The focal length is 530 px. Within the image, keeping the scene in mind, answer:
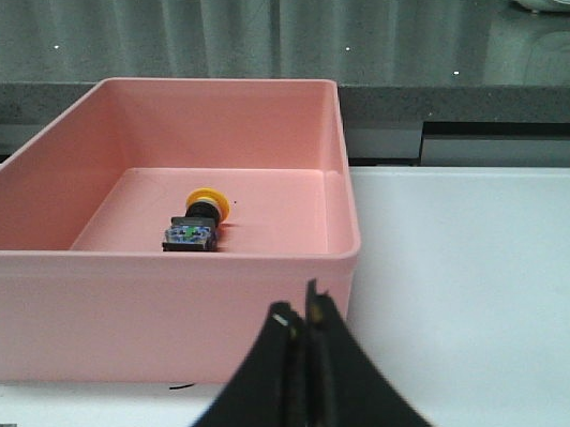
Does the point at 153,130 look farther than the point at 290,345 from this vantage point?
Yes

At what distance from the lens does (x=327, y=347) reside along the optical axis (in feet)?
0.30

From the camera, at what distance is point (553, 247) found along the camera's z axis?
1.491 ft

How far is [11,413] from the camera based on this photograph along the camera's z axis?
0.32m

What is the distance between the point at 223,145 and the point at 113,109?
0.12 metres

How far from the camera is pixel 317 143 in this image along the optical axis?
0.56 m

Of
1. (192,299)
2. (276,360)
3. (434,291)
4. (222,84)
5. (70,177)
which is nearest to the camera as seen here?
(276,360)

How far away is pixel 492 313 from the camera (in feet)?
1.26

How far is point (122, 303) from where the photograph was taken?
0.29 m

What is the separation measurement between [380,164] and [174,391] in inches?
14.64

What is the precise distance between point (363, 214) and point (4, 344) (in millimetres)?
315

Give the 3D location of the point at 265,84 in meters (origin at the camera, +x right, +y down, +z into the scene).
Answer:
(-0.020, -0.132, 0.534)

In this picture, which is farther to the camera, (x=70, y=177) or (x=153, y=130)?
(x=153, y=130)

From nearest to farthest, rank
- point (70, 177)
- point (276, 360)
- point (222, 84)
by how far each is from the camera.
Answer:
point (276, 360), point (70, 177), point (222, 84)

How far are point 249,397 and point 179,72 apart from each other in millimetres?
559

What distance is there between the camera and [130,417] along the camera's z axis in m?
0.31

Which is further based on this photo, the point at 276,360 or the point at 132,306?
the point at 132,306

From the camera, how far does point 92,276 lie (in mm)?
281

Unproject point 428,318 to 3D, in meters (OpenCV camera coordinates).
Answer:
(0.102, 0.075, 0.380)

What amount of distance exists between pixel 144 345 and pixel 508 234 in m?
0.33

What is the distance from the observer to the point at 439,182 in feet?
1.83

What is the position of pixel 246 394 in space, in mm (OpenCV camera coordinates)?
(-6, 26, 79)
